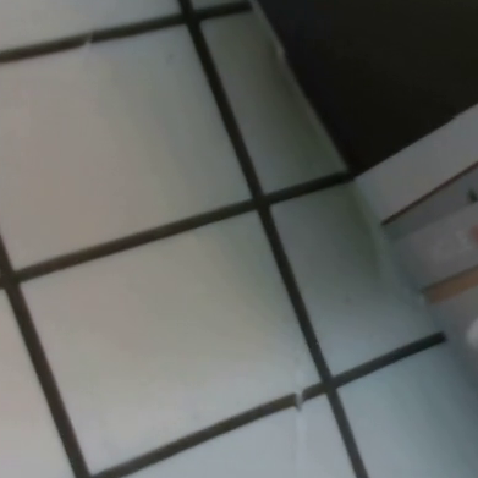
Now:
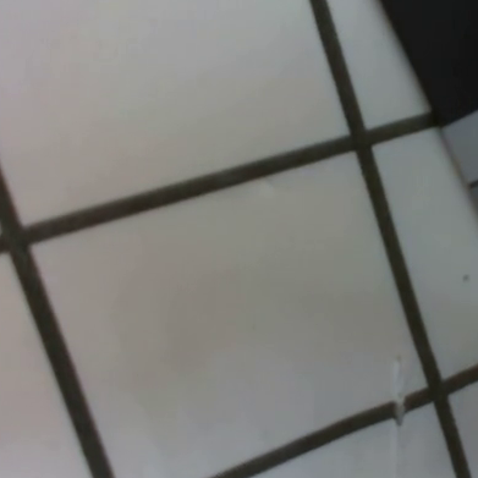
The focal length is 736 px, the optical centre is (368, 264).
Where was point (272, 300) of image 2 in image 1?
[231, 310]
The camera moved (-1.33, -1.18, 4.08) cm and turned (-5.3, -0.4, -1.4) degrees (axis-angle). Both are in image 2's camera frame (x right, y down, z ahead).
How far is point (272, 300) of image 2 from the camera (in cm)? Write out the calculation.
In image 1: (231, 310)
Lens distortion: small
With the camera's turn undone = (231, 310) rotated by (5.3, 0.4, 1.4) degrees = (236, 239)
Parallax in y = 239 - 300 = -61 px
Pixels from centre = 239 - 264 = -25 px
Depth = (focal length * move down - pixels from centre * move ahead) / parallax = (736 * (-1.18) - (-25) * 4.08) / (-61) = (-868.48 - (-102)) / (-61) = -766.48 / (-61) = 12.6 cm
